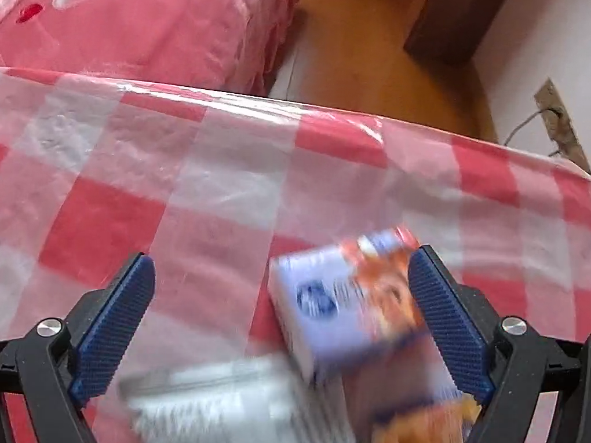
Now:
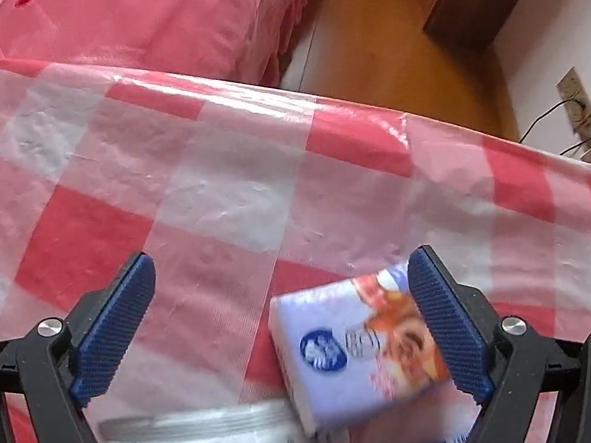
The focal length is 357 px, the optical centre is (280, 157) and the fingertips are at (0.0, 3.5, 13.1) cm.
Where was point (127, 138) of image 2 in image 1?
[141, 136]
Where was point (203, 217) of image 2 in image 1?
[209, 201]
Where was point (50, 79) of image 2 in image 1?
[67, 86]
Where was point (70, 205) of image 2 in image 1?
[90, 193]
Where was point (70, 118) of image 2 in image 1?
[88, 120]
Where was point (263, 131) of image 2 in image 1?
[259, 131]
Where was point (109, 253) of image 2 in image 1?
[127, 233]
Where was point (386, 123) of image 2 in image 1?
[363, 124]
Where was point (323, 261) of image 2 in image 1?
[313, 235]
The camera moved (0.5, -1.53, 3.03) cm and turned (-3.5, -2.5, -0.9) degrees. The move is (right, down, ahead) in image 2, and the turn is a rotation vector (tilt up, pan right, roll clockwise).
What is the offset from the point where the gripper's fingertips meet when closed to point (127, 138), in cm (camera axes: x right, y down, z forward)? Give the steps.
Same point in image 1: (141, 136)
Lens distortion: small
With the camera's turn undone = (141, 136) rotated by (3.5, 2.5, 0.9) degrees = (158, 112)
Parallax in x = 158 - 127 = 31 px
Pixels from centre = 158 - 280 = -122 px
Depth = (focal length * move right - pixels from centre * move ahead) / parallax = (357 * 0.5 - (-122) * 3.03) / 31 = (178.5 - (-369.66)) / 31 = 548.16 / 31 = 17.7 cm
Right of the camera: about -8.1 cm
Down from the camera: about -1.0 cm
Offset = (right, down, depth) - fingertips = (-8.1, -1.0, 17.7) - (0.0, 3.5, 13.1) = (-8.1, -4.5, 4.6) cm
Between the fingers? no
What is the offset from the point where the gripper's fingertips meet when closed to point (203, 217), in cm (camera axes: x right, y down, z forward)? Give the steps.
Same point in image 1: (209, 201)
Lens distortion: small
With the camera's turn undone = (209, 201) rotated by (3.5, 2.5, 0.9) degrees = (225, 178)
Parallax in y = 178 - 217 = -39 px
Pixels from centre = 178 - 157 = 21 px
Depth = (focal length * move down - pixels from centre * move ahead) / parallax = (357 * (-1.53) - 21 * 3.03) / (-39) = (-546.21 - 63.63) / (-39) = -609.84 / (-39) = 15.6 cm
Right of the camera = (x - centre x) * depth / focal length = (203 - 280) * 15.6 / 357 = -3.4 cm
Down from the camera = (y - centre y) * depth / focal length = (217 - 157) * 15.6 / 357 = 2.6 cm
Offset = (right, down, depth) - fingertips = (-3.4, 2.6, 15.6) - (0.0, 3.5, 13.1) = (-3.4, -0.9, 2.5) cm
Between the fingers? no
